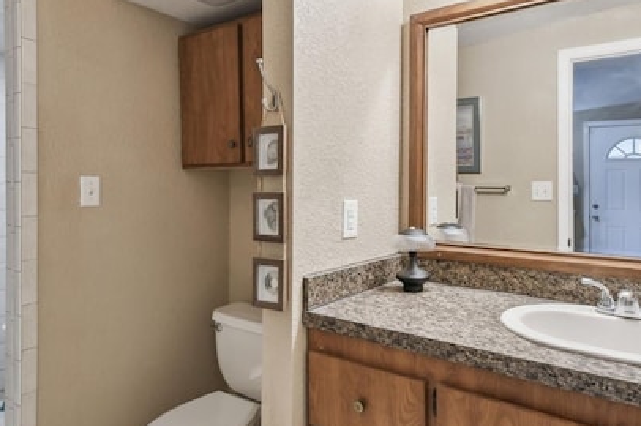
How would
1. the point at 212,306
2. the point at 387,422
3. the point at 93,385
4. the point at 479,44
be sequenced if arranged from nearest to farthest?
the point at 387,422
the point at 479,44
the point at 93,385
the point at 212,306

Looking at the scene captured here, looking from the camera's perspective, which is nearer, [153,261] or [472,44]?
[472,44]

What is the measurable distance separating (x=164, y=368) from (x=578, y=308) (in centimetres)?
179

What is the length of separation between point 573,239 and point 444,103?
67 centimetres

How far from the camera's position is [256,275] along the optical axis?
1324mm

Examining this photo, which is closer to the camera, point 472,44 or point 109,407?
point 472,44

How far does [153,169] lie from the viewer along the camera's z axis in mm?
2061

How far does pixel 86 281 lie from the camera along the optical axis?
186 cm

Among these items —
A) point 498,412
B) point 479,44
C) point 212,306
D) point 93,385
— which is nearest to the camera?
point 498,412

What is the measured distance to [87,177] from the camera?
6.04ft

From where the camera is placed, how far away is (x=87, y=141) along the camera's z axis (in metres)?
1.84

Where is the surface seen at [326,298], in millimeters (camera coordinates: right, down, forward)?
(22, 261, 1332)

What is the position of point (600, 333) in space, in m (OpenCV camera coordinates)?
(0.77, 0.33, 1.15)

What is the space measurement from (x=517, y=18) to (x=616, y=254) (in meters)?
0.84

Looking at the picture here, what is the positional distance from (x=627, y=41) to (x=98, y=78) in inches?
76.4

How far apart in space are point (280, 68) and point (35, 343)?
1378 millimetres

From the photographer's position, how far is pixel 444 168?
1621 millimetres

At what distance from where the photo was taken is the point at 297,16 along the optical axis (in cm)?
123

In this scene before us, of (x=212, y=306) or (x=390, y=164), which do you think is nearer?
(x=390, y=164)

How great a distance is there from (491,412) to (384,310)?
41 cm

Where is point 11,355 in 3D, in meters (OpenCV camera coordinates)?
(-1.14, 0.53, 1.72)

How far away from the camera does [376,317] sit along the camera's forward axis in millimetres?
1186

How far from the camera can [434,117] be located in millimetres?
1636
